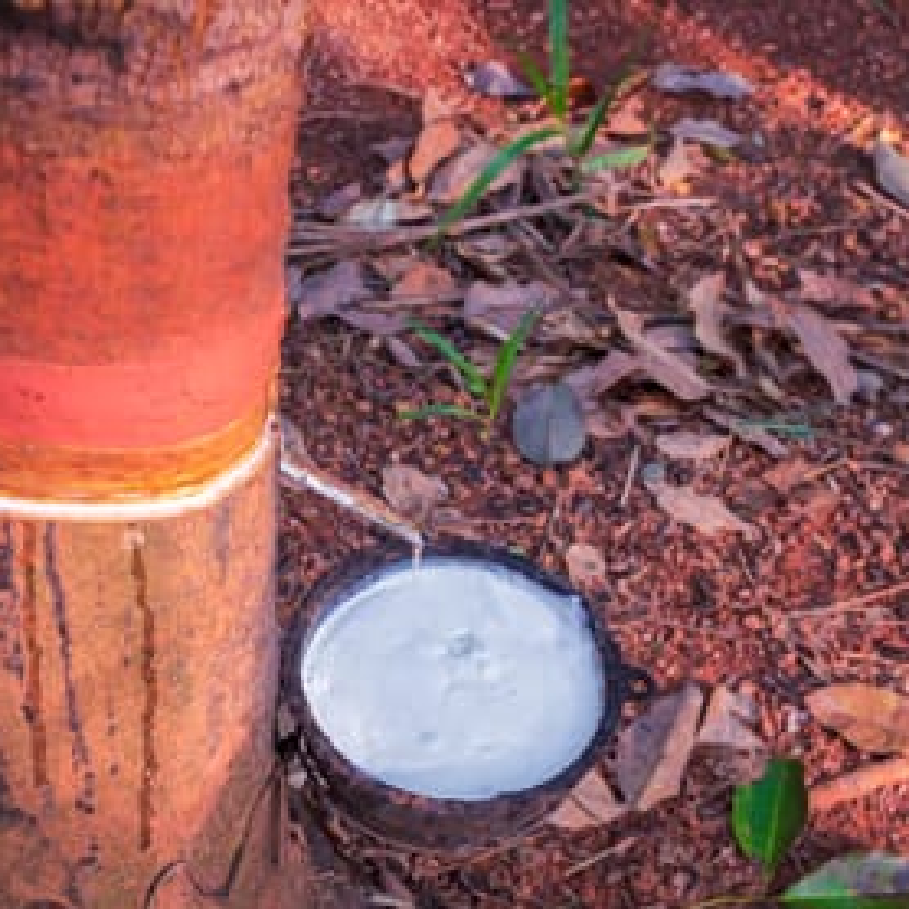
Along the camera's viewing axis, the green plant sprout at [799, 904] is 98.2 centimeters out.
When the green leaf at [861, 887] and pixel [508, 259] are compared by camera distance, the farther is pixel [508, 259].
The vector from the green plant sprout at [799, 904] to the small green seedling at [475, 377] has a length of 32.2 centimeters.
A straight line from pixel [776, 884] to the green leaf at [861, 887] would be 4.1 centimeters long.
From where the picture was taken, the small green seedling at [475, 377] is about 115.2 centimeters away.
